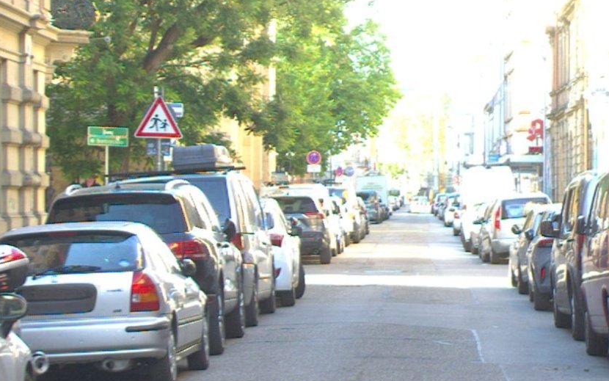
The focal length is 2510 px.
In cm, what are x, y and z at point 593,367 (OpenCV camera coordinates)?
(264, 161, 2298)

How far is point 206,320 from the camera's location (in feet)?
67.6

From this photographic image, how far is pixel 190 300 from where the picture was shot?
65.4 feet

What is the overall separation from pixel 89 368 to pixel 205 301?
1618mm

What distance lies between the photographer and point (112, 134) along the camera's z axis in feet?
187

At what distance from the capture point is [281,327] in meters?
28.8

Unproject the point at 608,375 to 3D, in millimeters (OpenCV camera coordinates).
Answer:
(2655, 1605, 21926)

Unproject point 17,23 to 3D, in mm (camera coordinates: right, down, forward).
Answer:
(-4283, -2468, 37587)

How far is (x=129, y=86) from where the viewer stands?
56243mm

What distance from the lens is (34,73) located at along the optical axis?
1546 inches

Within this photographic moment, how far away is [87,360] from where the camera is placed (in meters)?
19.5

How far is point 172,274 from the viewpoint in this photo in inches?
776

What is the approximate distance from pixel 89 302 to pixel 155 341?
609 mm

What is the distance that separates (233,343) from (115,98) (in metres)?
38.7

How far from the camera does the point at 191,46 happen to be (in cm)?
5862
